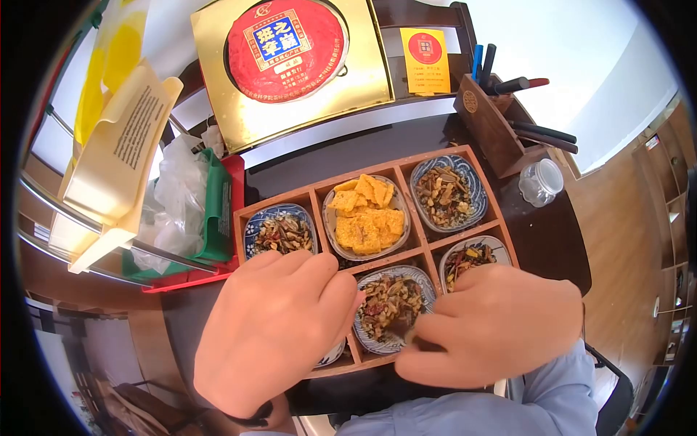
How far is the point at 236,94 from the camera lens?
0.27 meters

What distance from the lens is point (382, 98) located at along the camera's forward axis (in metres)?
0.31

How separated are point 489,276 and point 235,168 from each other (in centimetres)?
38.8

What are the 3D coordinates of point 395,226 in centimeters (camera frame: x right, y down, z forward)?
(3.8, 0.5, 24.2)

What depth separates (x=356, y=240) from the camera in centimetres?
22.8

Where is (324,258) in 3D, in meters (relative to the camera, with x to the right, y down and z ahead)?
(-0.021, 0.021, 0.126)

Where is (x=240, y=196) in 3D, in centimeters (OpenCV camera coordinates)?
(-19.0, -4.0, 31.5)

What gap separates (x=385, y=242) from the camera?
0.24m

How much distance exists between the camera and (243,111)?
0.29 metres

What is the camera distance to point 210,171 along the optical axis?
0.25 metres

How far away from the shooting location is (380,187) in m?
0.25

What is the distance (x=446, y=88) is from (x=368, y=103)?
0.16 metres

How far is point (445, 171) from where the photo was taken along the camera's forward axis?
27.4 centimetres

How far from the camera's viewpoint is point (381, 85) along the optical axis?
0.979ft
